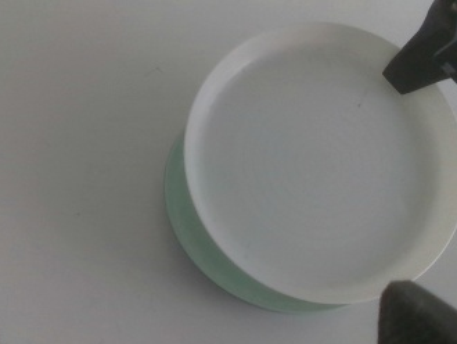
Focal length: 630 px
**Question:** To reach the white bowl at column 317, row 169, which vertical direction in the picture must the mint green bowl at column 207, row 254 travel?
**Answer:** up

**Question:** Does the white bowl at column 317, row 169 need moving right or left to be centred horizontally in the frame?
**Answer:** left

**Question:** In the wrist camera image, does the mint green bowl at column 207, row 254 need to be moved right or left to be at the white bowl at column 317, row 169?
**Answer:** right

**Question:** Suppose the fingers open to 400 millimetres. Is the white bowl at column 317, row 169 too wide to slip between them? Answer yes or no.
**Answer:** no

